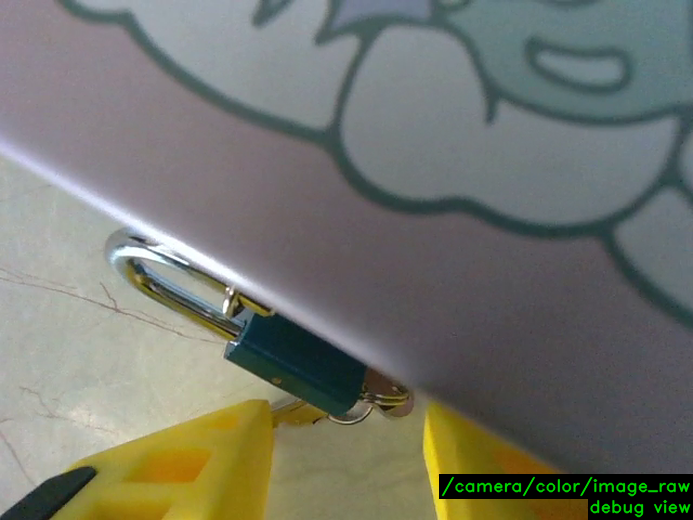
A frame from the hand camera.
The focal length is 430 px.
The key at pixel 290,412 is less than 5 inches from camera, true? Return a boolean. true
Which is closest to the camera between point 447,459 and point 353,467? point 447,459
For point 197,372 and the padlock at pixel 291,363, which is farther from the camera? point 197,372
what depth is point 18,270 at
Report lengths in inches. 4.1
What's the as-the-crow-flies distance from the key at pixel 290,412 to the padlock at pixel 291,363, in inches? 0.9
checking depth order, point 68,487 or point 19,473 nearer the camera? point 68,487
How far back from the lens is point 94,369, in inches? 4.0
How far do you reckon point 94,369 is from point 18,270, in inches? 1.3
